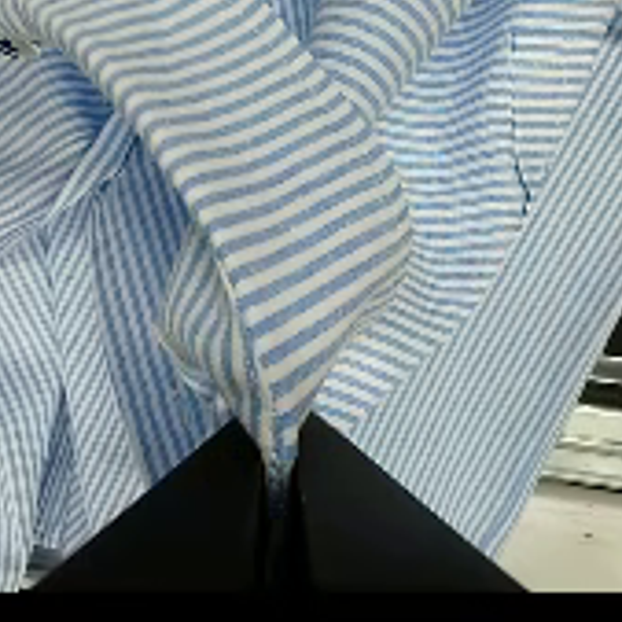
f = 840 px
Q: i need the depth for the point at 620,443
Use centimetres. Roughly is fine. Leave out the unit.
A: 43
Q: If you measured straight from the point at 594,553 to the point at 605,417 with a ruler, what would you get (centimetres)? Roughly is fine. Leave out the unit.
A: 7
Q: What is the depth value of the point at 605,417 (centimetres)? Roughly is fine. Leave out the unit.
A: 43
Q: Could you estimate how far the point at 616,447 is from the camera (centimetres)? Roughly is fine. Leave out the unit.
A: 43
